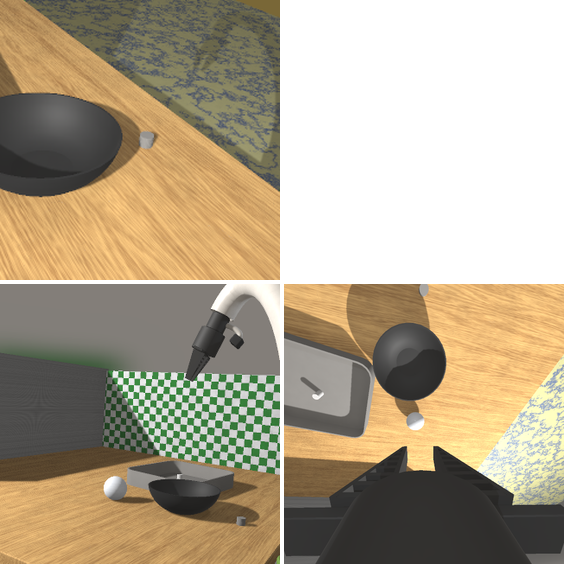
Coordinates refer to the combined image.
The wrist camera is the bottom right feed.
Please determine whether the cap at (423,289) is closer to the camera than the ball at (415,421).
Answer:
yep
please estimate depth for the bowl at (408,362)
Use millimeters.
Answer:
403 millimeters
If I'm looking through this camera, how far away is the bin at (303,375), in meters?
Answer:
0.390 meters
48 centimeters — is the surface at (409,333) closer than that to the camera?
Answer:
yep
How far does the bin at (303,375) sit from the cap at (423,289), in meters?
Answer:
0.403 meters
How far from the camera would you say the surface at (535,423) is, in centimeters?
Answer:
188.6 centimeters
